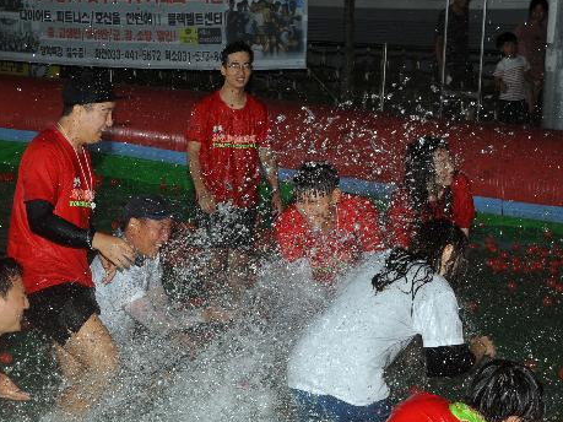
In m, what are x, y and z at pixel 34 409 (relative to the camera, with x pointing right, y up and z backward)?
(-1.36, -1.10, -6.32)

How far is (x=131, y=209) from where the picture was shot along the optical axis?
6.13 meters

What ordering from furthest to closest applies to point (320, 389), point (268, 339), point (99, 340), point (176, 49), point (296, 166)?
point (176, 49) → point (296, 166) → point (268, 339) → point (99, 340) → point (320, 389)

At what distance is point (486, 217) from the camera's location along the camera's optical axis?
10905 millimetres

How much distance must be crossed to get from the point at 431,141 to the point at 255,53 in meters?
8.07

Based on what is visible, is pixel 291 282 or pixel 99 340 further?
pixel 291 282

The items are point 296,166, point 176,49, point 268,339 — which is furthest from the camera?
point 176,49

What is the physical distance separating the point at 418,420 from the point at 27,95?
34.2 ft

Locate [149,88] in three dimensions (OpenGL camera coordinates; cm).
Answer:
(-152, 140, -1324)

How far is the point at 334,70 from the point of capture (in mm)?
17092

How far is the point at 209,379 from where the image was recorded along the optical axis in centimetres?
654

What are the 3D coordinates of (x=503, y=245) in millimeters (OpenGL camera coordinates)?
(1954, -310, -10314)

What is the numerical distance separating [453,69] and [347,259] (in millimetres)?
9016

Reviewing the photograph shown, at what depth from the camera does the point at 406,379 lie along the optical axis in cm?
692

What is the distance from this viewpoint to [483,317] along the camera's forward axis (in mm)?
8138

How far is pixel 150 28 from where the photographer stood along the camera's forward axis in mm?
15578

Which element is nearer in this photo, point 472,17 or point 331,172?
point 331,172

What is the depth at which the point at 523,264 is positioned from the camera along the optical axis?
9.48 m

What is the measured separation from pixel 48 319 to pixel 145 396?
79 centimetres

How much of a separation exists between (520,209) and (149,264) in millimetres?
5284

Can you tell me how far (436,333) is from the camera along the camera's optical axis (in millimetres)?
4640

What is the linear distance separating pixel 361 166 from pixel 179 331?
5.36 meters

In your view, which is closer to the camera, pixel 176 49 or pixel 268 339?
pixel 268 339
